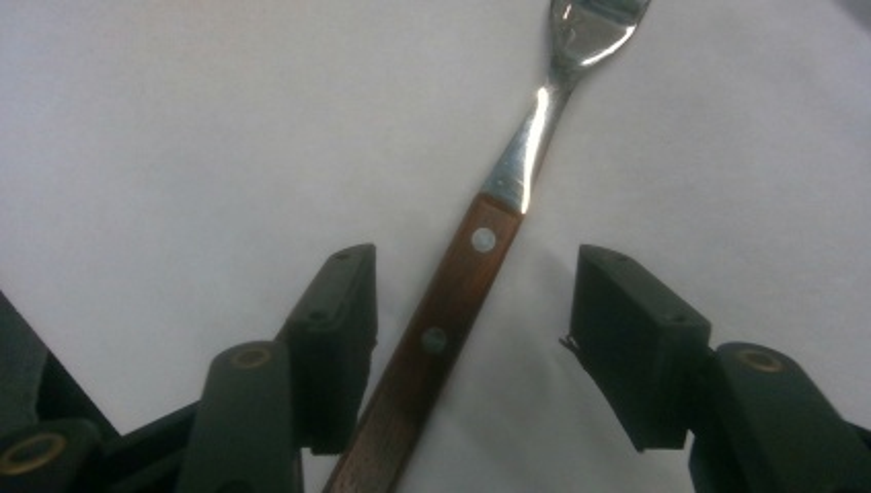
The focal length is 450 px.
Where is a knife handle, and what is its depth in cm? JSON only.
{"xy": [370, 467], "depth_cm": 11.0}
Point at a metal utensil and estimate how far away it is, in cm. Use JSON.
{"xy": [594, 25], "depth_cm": 11.6}
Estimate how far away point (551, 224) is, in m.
0.119
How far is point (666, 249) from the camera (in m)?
0.117
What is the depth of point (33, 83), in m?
0.127
